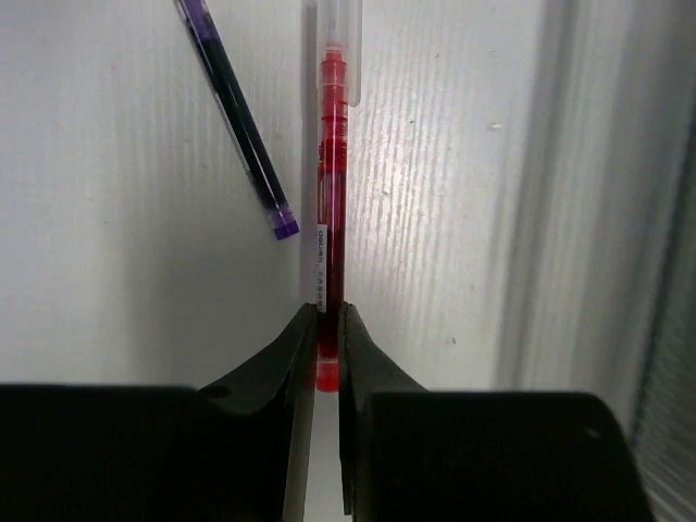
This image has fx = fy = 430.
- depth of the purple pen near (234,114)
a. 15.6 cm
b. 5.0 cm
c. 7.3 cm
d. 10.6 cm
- a. 15.6 cm
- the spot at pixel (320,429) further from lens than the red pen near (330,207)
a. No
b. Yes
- b. Yes
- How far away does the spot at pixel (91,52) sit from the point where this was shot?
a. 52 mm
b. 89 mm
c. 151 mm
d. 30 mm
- c. 151 mm
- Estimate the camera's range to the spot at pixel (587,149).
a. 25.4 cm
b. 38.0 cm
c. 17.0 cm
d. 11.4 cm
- c. 17.0 cm
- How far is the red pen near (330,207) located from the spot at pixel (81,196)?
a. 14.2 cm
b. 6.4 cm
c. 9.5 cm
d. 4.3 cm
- c. 9.5 cm
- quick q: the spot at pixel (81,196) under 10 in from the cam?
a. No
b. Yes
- b. Yes
